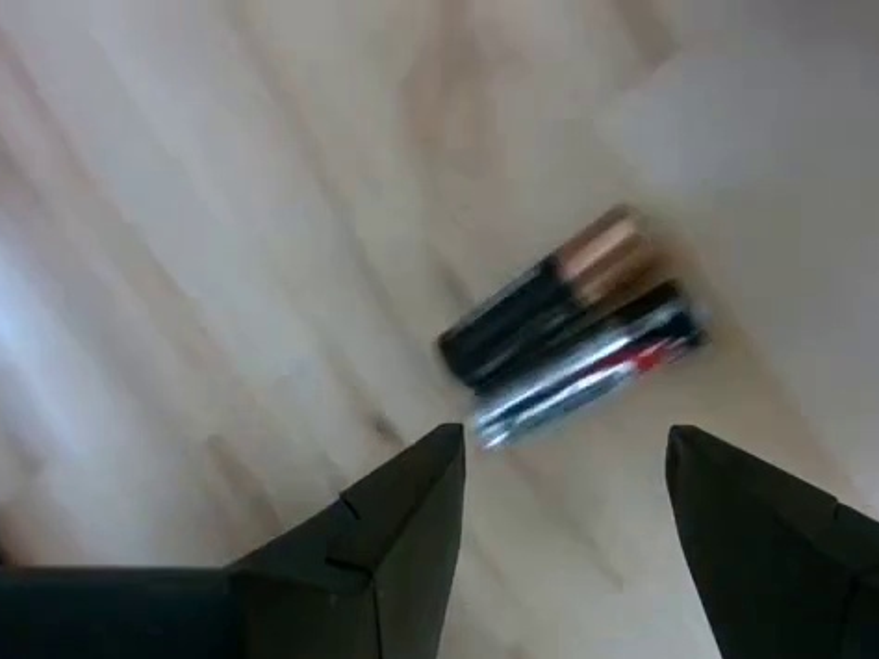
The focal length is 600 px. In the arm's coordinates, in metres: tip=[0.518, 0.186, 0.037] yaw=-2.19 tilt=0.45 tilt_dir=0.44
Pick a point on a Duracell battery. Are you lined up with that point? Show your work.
Duracell battery: pixel (555, 296)
Going straight down, the gripper lands at: (593, 419)
Gap right in the image ~ -0.004 m
Gap up in the image ~ 0.027 m
Image right, in the arm's axes = (cos(yaw), sin(yaw)) = (cos(-2.19), sin(-2.19)) = (-0.580, -0.814)
Image up, in the arm's axes = (-sin(yaw), cos(yaw)) = (0.814, -0.580)
Move = gap right * image right + gap up * image up = -0.004 * (-0.580, -0.814) + 0.027 * (0.814, -0.580) = (0.024, -0.012) m
Target = tip + move = (0.518, 0.186) + (0.024, -0.012) = (0.542, 0.174) m
Length of the move = sqrt(0.024**2 + (-0.012)**2) = 0.027 m
Lined up (within 0.02 m)? 0.027 >= 0.02, so no
